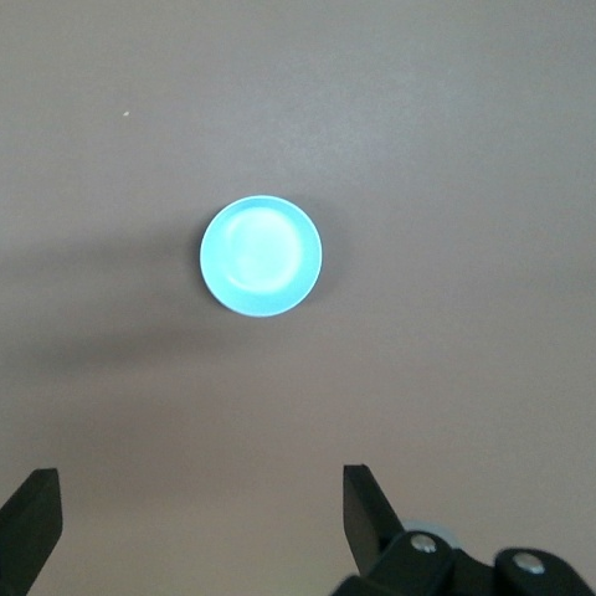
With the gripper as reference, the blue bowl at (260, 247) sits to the right.
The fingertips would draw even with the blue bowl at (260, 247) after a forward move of 36.2 cm.
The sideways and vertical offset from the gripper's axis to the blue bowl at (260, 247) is 4.2 cm right and 7.4 cm up.
